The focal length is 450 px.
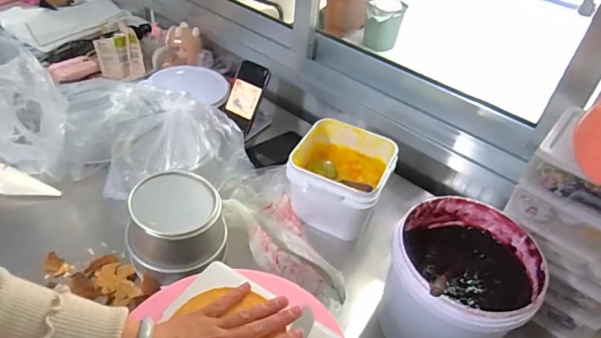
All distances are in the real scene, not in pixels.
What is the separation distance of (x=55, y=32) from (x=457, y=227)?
3.983ft

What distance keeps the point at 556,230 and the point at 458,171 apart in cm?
28.3

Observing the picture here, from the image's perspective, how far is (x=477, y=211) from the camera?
26.70 inches

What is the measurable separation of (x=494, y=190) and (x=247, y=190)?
1.572 ft

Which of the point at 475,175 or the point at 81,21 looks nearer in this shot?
the point at 475,175

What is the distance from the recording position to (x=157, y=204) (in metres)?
0.69

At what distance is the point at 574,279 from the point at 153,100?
826 millimetres

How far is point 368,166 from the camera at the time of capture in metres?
0.86

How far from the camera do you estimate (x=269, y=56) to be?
109.9cm

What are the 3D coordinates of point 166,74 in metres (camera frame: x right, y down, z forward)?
(-0.334, -0.234, 1.114)

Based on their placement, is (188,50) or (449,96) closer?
(449,96)

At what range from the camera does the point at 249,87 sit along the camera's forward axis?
96.2cm

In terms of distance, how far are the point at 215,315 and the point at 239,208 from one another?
13.63 inches

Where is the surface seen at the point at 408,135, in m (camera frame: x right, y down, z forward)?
(0.226, -0.070, 0.941)

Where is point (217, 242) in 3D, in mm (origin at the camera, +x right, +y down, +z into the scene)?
(-134, 119, 727)

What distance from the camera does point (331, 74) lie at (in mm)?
1009

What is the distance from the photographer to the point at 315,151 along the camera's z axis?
0.90 metres

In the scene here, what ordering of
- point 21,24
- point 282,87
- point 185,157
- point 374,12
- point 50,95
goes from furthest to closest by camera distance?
point 374,12 → point 21,24 → point 282,87 → point 185,157 → point 50,95

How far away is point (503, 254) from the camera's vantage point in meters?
0.67

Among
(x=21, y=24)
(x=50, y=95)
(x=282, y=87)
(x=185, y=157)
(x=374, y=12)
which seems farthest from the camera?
(x=374, y=12)

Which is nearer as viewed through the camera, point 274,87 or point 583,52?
point 583,52

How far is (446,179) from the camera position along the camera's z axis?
0.92 meters

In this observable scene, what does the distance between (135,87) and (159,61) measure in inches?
10.54
